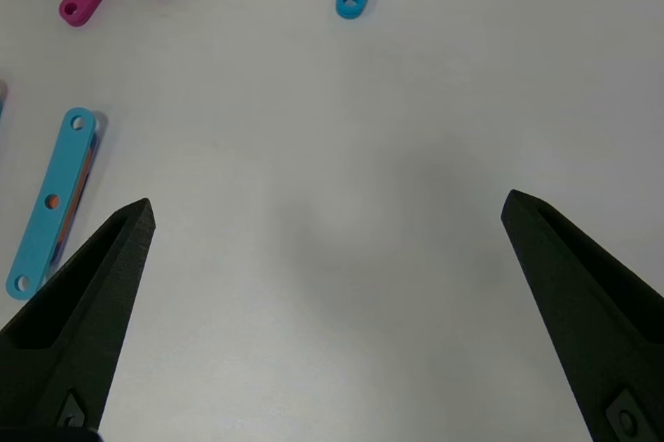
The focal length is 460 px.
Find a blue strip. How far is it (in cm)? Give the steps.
Pixel: (36, 251)
Endpoints: (20, 299), (87, 110)
Size in pixels = sqrt((87 - 20)^2 + (299 - 110)^2) = 201 px
Physical size: about 11.7 cm
Depth = focal length * physical size / size in pixels = 460 * 11.7 / 201 = 26.8 cm
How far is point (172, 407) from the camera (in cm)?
25.1
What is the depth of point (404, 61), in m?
0.277
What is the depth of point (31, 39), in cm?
30.3
